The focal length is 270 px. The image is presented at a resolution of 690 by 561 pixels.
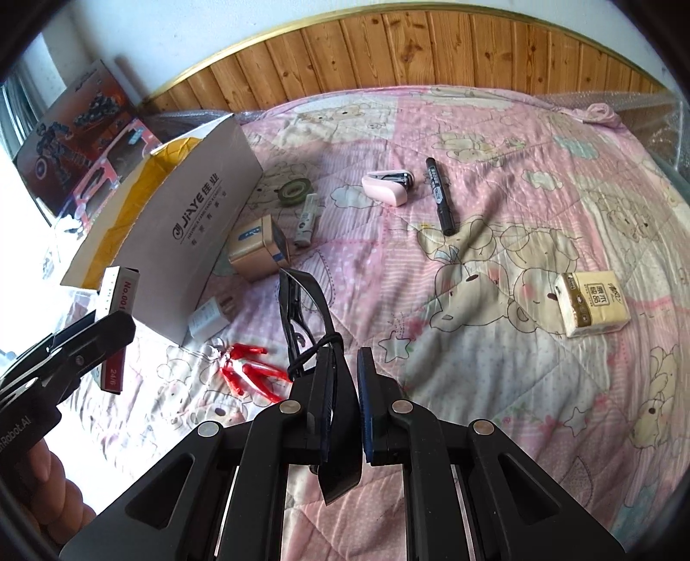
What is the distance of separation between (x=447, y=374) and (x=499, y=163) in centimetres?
28.9

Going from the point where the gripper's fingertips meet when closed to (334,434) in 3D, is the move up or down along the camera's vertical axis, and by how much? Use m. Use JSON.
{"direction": "down", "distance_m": 0.019}

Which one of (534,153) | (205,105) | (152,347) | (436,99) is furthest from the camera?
(205,105)

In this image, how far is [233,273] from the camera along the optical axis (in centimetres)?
29.3

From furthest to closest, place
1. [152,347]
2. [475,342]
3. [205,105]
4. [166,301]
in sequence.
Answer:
[205,105] > [152,347] > [166,301] > [475,342]

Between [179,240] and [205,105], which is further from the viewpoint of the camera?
[205,105]

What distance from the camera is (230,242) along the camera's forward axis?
0.257 metres

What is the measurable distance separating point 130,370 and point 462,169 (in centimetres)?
50.9

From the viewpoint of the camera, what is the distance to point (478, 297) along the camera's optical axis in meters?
0.206

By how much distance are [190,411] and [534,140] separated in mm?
602

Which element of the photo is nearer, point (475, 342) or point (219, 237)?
point (475, 342)

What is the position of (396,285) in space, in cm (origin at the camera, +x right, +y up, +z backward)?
(4.9, 0.1, -23.4)

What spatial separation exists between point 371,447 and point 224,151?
37.0cm

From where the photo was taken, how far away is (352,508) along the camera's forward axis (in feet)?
0.469

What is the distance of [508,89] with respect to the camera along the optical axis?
1.271 ft

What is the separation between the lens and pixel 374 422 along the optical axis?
0.072 meters

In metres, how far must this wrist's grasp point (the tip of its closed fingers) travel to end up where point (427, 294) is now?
0.120

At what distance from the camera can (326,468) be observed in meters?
0.082

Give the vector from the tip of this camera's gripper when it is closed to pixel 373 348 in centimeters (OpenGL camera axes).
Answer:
(2.5, -1.4, -8.1)

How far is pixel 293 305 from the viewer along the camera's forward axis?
0.535 feet

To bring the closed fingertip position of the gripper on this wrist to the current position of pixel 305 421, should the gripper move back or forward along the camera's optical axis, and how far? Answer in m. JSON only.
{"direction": "back", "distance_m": 0.053}

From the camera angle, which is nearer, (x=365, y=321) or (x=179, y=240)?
(x=365, y=321)

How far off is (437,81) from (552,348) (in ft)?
1.892

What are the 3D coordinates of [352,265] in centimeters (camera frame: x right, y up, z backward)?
(1.0, 2.0, -25.8)

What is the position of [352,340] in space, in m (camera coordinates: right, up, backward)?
(0.009, -0.045, -0.218)

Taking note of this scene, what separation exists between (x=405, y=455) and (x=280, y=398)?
0.519ft

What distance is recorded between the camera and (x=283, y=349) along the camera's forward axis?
22.7cm
